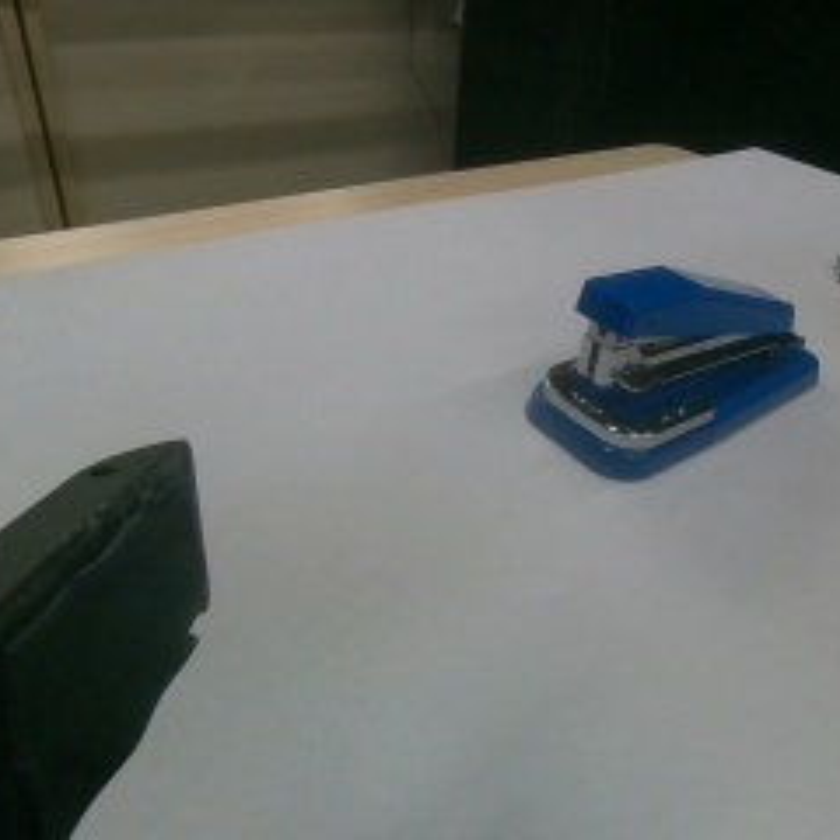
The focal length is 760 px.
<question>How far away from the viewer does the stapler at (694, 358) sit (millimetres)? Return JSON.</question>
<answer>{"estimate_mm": 288}</answer>
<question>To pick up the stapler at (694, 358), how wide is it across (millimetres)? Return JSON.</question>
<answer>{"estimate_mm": 71}</answer>
